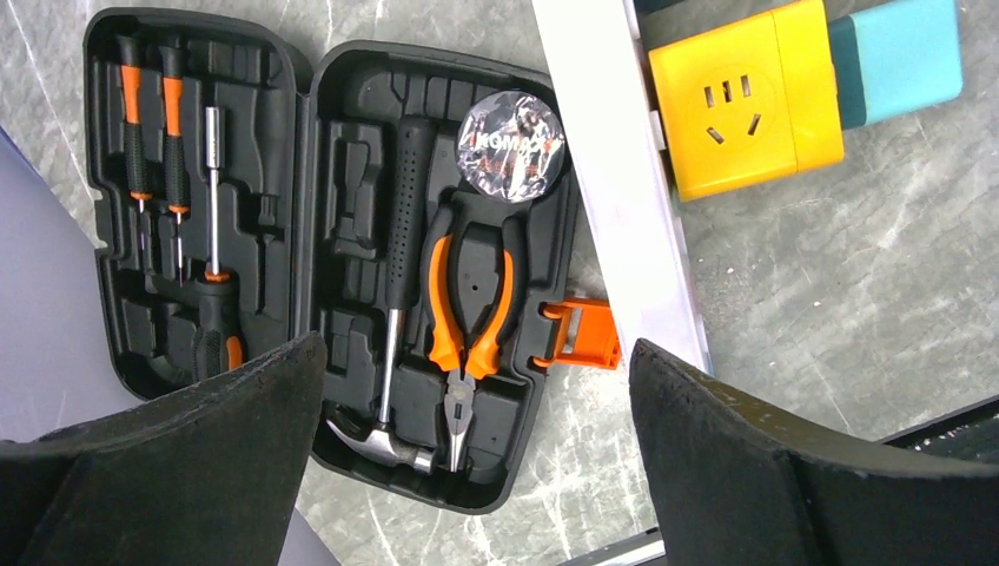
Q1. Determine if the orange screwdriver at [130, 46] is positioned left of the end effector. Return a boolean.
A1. true

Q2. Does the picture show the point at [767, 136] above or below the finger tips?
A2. above

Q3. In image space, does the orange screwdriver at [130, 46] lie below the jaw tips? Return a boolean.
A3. false

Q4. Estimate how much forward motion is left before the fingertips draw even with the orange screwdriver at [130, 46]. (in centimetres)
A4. around 20 cm

